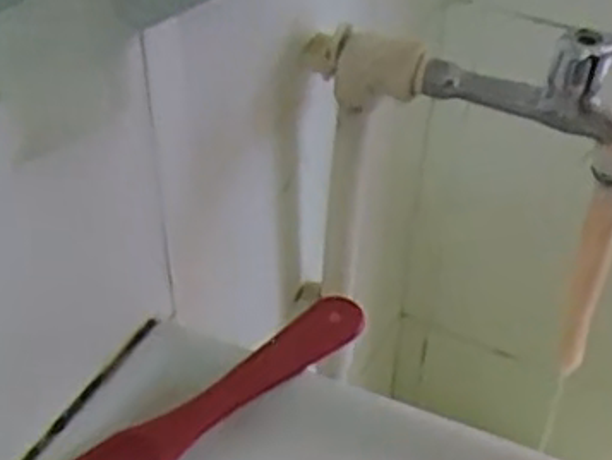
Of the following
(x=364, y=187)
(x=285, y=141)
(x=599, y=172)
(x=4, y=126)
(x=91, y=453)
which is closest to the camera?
(x=4, y=126)

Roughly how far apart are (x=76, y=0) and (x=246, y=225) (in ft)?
1.660

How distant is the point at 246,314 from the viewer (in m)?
0.768

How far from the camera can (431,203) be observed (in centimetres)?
98.5

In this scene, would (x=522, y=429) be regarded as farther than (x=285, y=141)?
Yes

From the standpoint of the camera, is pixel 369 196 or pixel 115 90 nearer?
pixel 115 90

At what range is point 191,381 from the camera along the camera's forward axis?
549 mm

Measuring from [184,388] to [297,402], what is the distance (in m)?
0.062

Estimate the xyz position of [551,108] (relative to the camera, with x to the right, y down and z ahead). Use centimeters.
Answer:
(13.5, -6.6, 57.7)

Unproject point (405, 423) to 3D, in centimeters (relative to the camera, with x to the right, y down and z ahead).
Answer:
(5.1, 10.0, 53.2)

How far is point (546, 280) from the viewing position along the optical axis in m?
1.043

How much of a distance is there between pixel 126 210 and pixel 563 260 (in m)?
0.611

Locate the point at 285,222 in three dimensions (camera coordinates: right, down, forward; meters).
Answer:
(-0.014, -0.005, 0.717)

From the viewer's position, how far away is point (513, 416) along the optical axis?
3.606ft

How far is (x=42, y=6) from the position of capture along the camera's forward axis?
196 millimetres

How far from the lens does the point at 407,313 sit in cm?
106.0

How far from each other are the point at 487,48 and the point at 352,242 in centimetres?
24.9

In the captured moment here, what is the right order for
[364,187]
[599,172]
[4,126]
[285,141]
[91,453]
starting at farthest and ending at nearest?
[364,187], [285,141], [599,172], [91,453], [4,126]

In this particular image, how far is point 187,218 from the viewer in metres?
0.689

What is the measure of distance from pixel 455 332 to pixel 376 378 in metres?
0.099

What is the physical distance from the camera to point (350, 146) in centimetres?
64.7

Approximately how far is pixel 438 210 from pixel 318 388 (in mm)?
480
